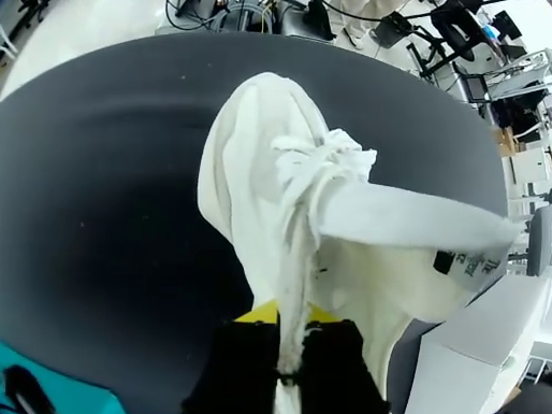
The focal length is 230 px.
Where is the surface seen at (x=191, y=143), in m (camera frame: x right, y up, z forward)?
(-0.076, 0.058, 0.189)

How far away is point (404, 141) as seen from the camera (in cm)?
24.9

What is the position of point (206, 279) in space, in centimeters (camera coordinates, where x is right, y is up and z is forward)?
(-6.0, -6.1, 18.1)

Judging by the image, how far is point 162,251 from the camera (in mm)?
175

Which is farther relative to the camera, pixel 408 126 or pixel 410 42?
pixel 410 42

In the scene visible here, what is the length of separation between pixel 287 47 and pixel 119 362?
0.40m

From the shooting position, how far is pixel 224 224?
16.1 centimetres

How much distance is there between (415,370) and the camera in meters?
0.23

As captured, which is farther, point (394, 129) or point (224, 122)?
point (394, 129)

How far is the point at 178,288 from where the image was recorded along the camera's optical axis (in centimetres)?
17.4

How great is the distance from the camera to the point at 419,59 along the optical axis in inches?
52.80

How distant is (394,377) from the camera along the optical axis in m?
0.22

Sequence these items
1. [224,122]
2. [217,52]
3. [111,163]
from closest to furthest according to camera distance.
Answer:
[224,122] → [111,163] → [217,52]

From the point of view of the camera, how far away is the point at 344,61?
0.793 feet

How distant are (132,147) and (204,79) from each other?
0.10 m

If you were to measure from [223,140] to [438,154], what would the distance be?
0.30 m

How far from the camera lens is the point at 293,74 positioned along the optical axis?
221 millimetres

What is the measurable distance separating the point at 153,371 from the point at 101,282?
0.336 feet

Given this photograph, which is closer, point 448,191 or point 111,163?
point 111,163

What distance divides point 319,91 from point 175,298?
253mm

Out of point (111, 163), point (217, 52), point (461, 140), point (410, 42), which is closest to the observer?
point (111, 163)

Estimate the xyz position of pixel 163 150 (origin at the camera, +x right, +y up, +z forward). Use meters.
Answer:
(-0.102, 0.052, 0.183)

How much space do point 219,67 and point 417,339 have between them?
423 mm
